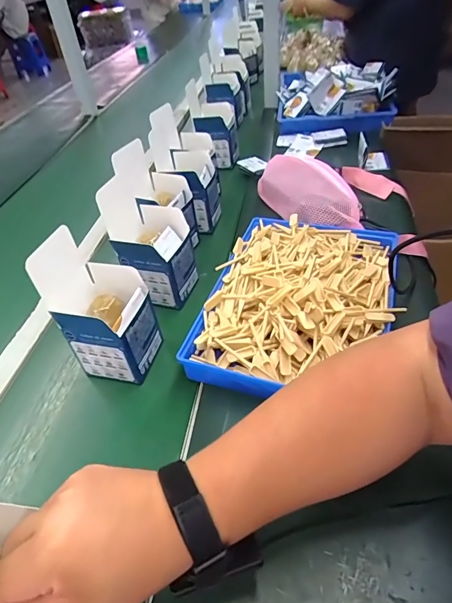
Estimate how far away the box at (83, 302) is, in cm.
48.2
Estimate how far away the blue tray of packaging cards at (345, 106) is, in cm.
108.0
